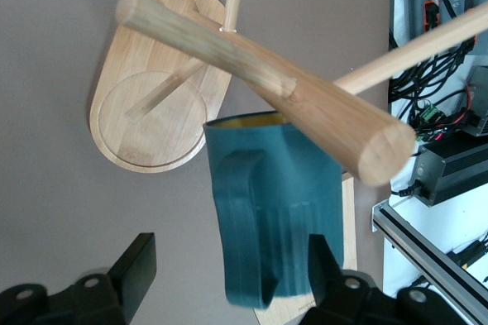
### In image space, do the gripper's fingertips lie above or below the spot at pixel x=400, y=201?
In the picture, the gripper's fingertips are below the spot at pixel x=400, y=201.

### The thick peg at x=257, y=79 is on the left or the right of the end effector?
Should be right.

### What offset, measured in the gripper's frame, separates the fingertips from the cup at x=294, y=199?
Should be 3.2cm to the right, 3.1cm up and 0.0cm forward.

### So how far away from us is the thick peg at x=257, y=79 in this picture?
I'd say 12.2cm.

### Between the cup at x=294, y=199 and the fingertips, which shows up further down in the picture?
In the picture, the fingertips appear further down.

